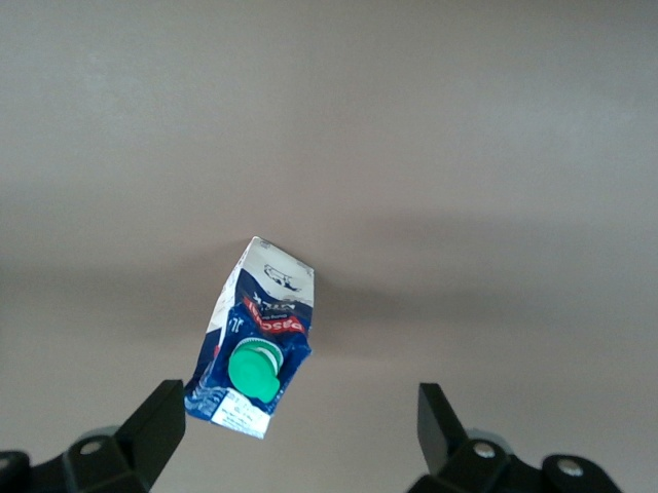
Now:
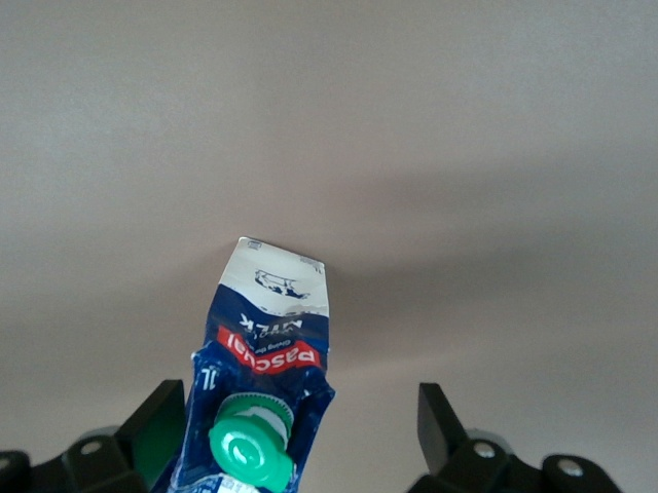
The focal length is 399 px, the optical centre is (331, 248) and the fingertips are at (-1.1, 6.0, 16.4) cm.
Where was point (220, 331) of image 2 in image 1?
[244, 298]
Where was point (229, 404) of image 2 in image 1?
[246, 343]
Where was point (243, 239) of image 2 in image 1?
[256, 238]
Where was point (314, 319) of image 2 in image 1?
[303, 306]
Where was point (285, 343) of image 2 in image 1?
[283, 316]
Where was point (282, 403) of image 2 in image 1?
[277, 349]
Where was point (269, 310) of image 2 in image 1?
[272, 294]
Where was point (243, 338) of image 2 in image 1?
[256, 307]
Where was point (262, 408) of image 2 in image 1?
[265, 349]
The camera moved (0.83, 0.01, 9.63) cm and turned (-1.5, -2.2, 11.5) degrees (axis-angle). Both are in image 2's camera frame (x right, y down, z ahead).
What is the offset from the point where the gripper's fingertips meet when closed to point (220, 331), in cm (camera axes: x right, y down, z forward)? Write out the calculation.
Same point in image 1: (244, 298)
Lens distortion: small
With the camera's turn undone = (244, 298) rotated by (1.5, 2.2, -11.5) degrees = (271, 302)
Parallax in x = 271 - 220 = 51 px
Pixels from centre = 271 - 331 = -60 px
Depth = (focal length * move right - pixels from centre * move ahead) / parallax = (399 * 0.83 - (-60) * 9.63) / 51 = (331.17 - (-577.8)) / 51 = 908.97 / 51 = 17.8 cm
Right of the camera = (x - centre x) * depth / focal length = (220 - 331) * 17.8 / 399 = -5.0 cm
Down from the camera = (y - centre y) * depth / focal length = (331 - 248) * 17.8 / 399 = 3.7 cm
Offset = (right, down, depth) - fingertips = (-5.0, 3.7, 17.8) - (-1.1, 6.0, 16.4) = (-3.9, -2.3, 1.4) cm
Is that point where the fingertips would close? no
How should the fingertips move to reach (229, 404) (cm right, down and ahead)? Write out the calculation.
Same point in image 1: (246, 343)
Lens distortion: small
With the camera's turn undone = (246, 343) rotated by (1.5, 2.2, -11.5) degrees = (282, 345)
Parallax in y = 345 - 404 = -59 px
Pixels from centre = 345 - 248 = 97 px
Depth = (focal length * move down - pixels from centre * move ahead) / parallax = (399 * 0.01 - 97 * 9.63) / (-59) = (3.99 - 934.11) / (-59) = -930.12 / (-59) = 15.8 cm
Right of the camera = (x - centre x) * depth / focal length = (229 - 331) * 15.8 / 399 = -4.0 cm
Down from the camera = (y - centre y) * depth / focal length = (404 - 248) * 15.8 / 399 = 6.2 cm
Offset = (right, down, depth) - fingertips = (-4.0, 6.2, 15.8) - (-1.1, 6.0, 16.4) = (-2.9, 0.2, -0.6) cm
Is that point where the fingertips would close? maybe
